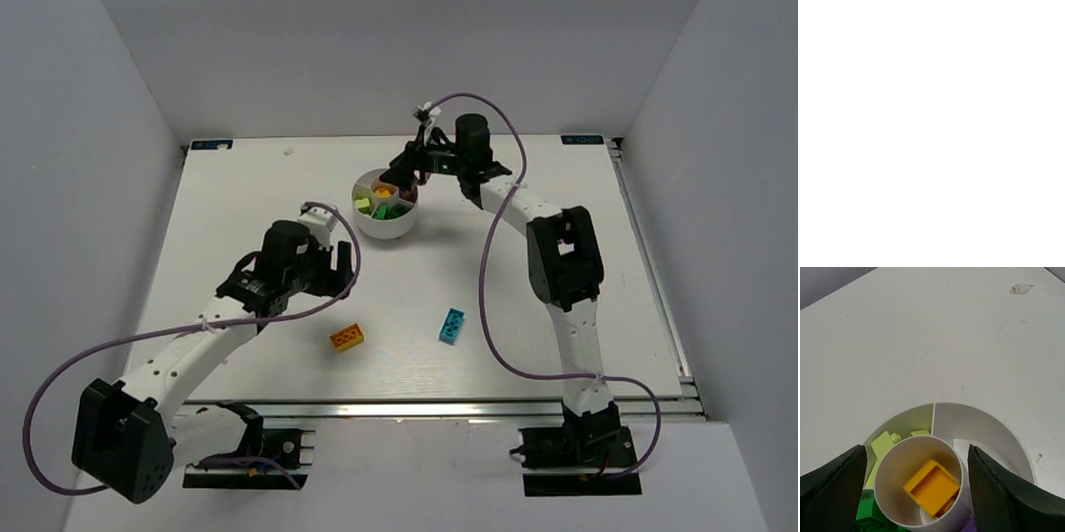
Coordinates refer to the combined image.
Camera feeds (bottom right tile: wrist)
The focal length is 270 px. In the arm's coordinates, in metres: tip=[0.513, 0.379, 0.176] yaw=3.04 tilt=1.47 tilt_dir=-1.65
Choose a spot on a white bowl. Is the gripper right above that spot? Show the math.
White bowl: at (1001, 433)
Where the gripper would land: (943, 489)
Error right in the picture ≈ 0.047 m
Error up in the picture ≈ 0.039 m
Picture right, in the arm's axes = (cos(yaw), sin(yaw)) = (cos(3.04), sin(3.04)) = (-0.995, 0.101)
Picture up, in the arm's axes = (-sin(yaw), cos(yaw)) = (-0.101, -0.995)
Move = error right × picture right + error up × picture up = 0.047 × (-0.995, 0.101) + 0.039 × (-0.101, -0.995) = (-0.051, -0.034) m
Target = tip + move = (0.513, 0.379) + (-0.051, -0.034) = (0.462, 0.345) m
Distance to move = √((-0.051)² + (-0.034)²) = 0.061 m
Lined up (within 0.02 m)? 0.061 ≥ 0.02, so no
